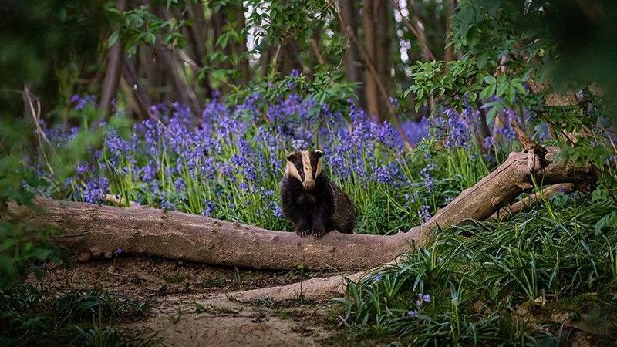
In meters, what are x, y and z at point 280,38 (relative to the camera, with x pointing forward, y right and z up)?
(7.16, -0.25, 1.22)

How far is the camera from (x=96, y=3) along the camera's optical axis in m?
2.15

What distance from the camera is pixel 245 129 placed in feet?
27.1

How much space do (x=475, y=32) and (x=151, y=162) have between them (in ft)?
16.6

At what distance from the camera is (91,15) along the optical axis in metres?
2.17

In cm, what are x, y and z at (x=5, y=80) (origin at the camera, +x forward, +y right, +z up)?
(197, -75, 23)

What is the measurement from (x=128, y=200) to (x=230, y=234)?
6.89ft

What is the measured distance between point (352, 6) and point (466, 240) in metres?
6.05

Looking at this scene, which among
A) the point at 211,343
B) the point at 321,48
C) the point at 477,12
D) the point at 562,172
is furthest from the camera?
the point at 321,48

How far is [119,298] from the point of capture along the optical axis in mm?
5082

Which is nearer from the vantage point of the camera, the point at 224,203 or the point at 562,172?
the point at 562,172

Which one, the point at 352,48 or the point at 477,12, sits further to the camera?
the point at 352,48

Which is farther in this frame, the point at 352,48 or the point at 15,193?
the point at 352,48

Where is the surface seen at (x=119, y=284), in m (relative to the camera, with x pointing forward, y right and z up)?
(5.97, -1.42, -0.83)

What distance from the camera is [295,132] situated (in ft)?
27.1

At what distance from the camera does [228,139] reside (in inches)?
313

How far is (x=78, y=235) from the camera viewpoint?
19.9ft

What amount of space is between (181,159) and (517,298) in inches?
179

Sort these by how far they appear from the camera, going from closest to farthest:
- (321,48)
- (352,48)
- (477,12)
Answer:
(477,12)
(352,48)
(321,48)

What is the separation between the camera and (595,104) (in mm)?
5051

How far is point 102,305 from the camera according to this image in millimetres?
4664

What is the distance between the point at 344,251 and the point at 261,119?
274 centimetres

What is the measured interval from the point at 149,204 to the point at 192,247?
67.4 inches
